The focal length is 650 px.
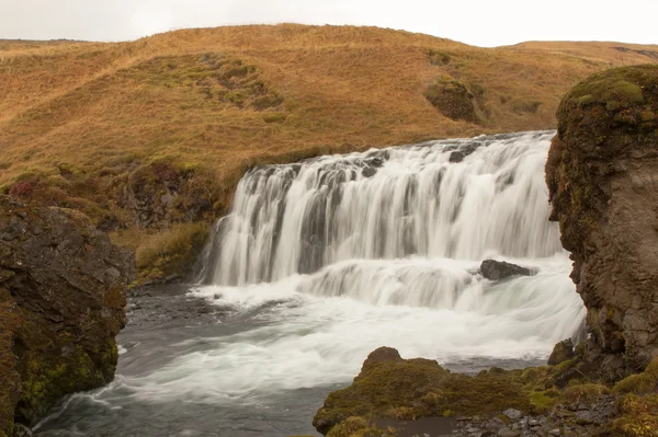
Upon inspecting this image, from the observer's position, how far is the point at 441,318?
17391mm

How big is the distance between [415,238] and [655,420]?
16.6m

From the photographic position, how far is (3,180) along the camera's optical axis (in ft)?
120

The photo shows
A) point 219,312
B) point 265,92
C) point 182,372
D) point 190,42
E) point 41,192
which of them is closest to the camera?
point 182,372

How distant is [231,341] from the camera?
17.5 m

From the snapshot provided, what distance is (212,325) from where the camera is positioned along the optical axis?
771 inches

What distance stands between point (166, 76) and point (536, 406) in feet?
165

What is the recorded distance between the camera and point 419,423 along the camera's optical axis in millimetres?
9062

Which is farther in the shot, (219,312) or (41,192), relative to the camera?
(41,192)

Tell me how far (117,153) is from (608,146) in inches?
1294

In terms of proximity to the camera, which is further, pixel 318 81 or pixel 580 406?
pixel 318 81

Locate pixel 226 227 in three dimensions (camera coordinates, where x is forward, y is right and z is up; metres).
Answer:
(28.45, -4.50, -0.38)

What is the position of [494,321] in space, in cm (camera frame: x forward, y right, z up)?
(1605, 408, -255)

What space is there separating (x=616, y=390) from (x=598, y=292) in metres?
2.46

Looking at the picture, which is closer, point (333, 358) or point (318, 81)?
point (333, 358)

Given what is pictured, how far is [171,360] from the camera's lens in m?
16.0

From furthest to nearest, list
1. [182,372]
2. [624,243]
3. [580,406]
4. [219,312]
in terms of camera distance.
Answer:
1. [219,312]
2. [182,372]
3. [624,243]
4. [580,406]

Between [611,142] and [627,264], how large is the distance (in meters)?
1.98

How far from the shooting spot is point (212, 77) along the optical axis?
5300 cm

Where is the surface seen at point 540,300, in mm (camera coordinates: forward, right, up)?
(15898, 5173, -2016)

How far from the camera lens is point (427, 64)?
2050 inches

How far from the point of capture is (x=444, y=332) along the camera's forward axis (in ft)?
52.7

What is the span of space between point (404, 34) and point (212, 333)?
49.6 metres
